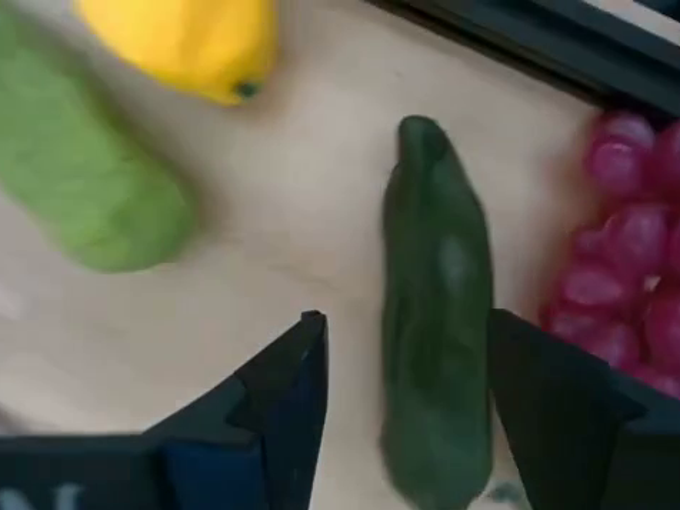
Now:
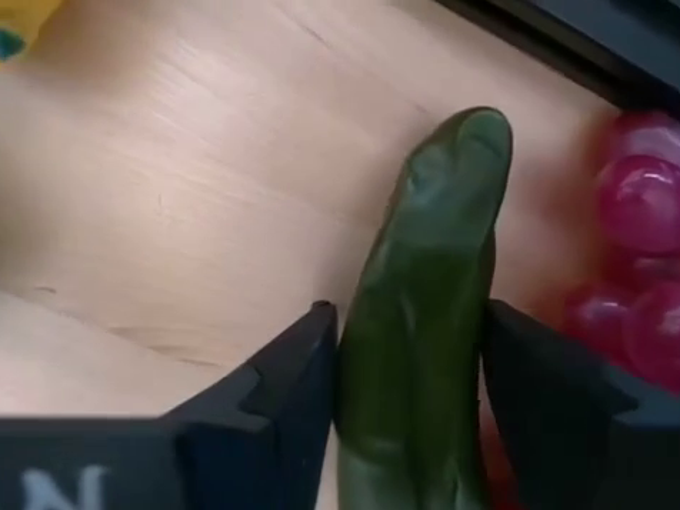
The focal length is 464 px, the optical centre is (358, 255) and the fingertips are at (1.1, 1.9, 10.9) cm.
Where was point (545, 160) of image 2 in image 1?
[558, 147]
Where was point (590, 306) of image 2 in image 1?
[587, 234]
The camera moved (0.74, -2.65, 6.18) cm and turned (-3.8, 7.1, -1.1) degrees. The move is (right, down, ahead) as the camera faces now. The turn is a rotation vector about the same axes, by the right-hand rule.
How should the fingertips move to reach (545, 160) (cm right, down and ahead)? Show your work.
In image 1: (558, 147)
Lens distortion: small
Corrected for the turn = (558, 147) rotated by (3.8, -7.1, 1.1) degrees = (498, 123)
Shift in x = 498 - 545 = -47 px
Pixels from centre = 498 - 358 = 140 px
Depth = (focal length × move right - pixels from centre × move ahead) / shift = (464 × 0.74 - 140 × 6.18) / (-47) = (343.36 - 865.2) / (-47) = -521.84 / (-47) = 11.1 cm
Right of the camera = (x - centre x) × depth / focal length = (545 - 358) × 11.1 / 464 = 4.5 cm
Down from the camera = (y - centre y) × depth / focal length = (160 - 255) × 11.1 / 464 = -2.3 cm
From the fingertips = (right, down, depth) - fingertips = (4.5, -2.3, 11.1) - (1.1, 1.9, 10.9) = (3.4, -4.2, 0.2) cm
Between the fingers? no
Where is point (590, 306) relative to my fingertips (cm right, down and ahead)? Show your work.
In image 1: (587, 234)
Lens distortion: small
Corrected for the turn = (587, 234) rotated by (3.8, -7.1, 1.1) degrees = (521, 209)
Shift in y = 209 - 306 = -97 px
Pixels from centre = 209 - 255 = -46 px
Depth = (focal length × move down - pixels from centre × move ahead) / shift = (464 × (-2.65) - (-46) × 6.18) / (-97) = (-1229.6 - (-284.28)) / (-97) = -945.32 / (-97) = 9.7 cm
Right of the camera = (x - centre x) × depth / focal length = (590 - 358) × 9.7 / 464 = 4.8 cm
Down from the camera = (y - centre y) × depth / focal length = (306 - 255) × 9.7 / 464 = 1.1 cm
From the fingertips = (right, down, depth) - fingertips = (4.8, 1.1, 9.7) - (1.1, 1.9, 10.9) = (3.7, -0.8, -1.2) cm
Between the fingers? maybe
